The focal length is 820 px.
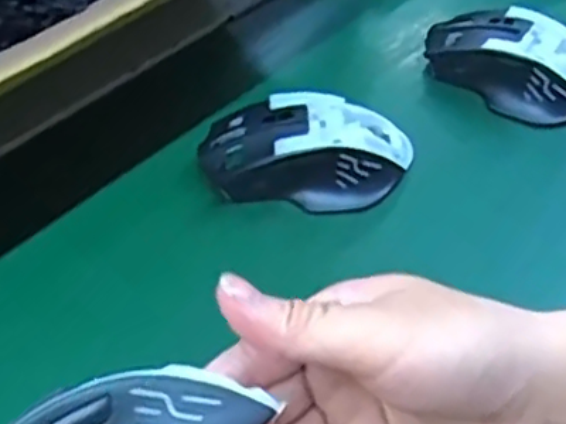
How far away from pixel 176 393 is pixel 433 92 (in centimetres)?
31.3

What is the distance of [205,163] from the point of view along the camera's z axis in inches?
17.89

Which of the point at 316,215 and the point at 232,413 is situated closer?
the point at 232,413

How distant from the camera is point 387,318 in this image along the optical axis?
0.879 ft

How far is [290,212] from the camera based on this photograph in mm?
446

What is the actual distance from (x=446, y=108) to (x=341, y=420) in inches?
9.61

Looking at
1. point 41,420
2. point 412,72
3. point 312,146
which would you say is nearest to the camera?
point 41,420

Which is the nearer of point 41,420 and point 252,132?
point 41,420

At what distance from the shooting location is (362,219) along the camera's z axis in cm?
44.2

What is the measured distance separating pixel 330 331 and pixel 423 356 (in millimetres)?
31

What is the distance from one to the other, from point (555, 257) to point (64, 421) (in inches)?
10.86

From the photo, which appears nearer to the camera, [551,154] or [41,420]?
[41,420]

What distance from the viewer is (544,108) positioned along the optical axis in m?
0.474

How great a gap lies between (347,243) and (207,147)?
9.5 cm

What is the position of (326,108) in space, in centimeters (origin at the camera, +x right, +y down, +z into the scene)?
(2.4, -5.8, 45.1)

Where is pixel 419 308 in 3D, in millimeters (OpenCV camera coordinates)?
(45, 32, 271)

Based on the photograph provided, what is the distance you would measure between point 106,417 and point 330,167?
0.224m

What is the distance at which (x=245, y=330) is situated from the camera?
10.69 inches

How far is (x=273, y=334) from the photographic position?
26.9cm

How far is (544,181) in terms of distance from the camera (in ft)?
1.454

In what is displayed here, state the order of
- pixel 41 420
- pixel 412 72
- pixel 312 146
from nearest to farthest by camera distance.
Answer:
pixel 41 420 < pixel 312 146 < pixel 412 72

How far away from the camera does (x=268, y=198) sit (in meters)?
0.444

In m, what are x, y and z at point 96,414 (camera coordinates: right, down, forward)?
(-0.053, 0.058, 0.238)
